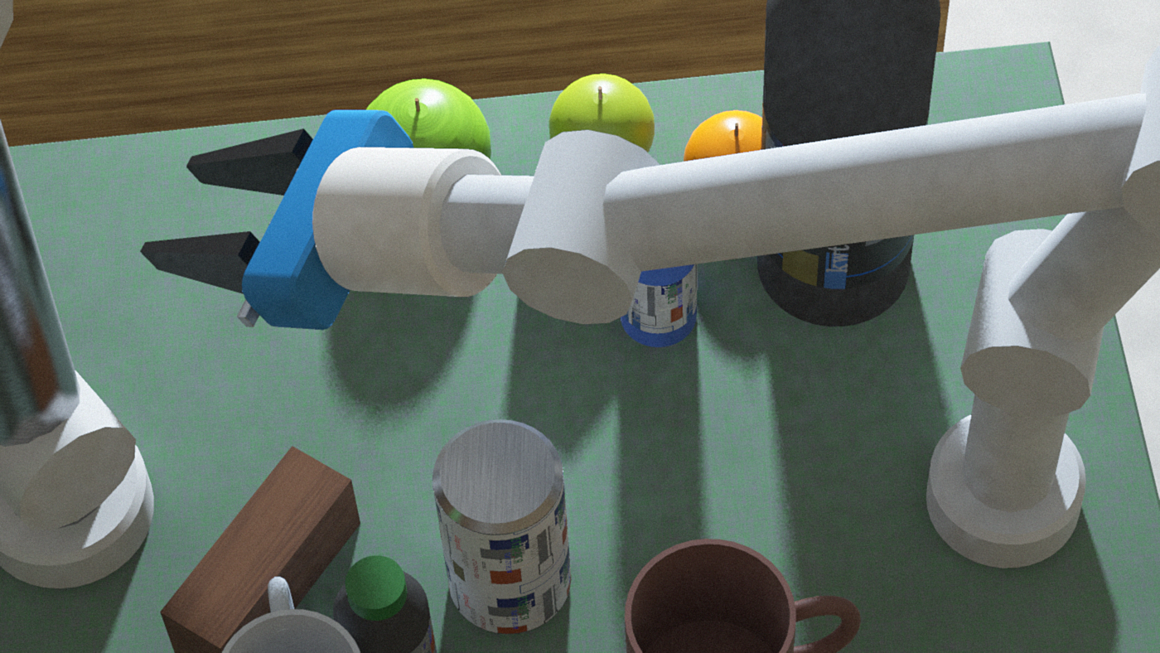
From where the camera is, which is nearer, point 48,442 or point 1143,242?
point 1143,242

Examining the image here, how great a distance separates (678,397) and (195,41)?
2.080 ft

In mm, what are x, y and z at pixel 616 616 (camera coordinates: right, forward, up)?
(20, 1523, -155)

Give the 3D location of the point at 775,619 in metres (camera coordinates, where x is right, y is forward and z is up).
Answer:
(0.101, 1.471, -0.151)

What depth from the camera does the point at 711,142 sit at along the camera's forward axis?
162.1 centimetres

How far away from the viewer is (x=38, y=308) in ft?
4.495

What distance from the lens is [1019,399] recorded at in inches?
54.82

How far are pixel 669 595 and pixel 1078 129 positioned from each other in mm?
369

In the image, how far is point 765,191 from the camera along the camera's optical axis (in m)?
1.297

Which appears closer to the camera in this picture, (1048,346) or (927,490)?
(1048,346)

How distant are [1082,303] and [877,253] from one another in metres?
0.244

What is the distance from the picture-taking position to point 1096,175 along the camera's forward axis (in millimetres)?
1238

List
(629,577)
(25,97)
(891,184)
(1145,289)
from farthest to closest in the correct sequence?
(1145,289)
(25,97)
(629,577)
(891,184)

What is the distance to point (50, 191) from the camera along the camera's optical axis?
66.24 inches

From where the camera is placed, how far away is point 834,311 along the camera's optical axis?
5.253 ft

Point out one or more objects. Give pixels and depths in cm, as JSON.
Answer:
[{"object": "mug", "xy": [724, 605], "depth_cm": 149.8}, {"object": "bottle", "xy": [384, 608], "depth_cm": 141.9}]

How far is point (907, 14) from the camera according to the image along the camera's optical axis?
55.54 inches
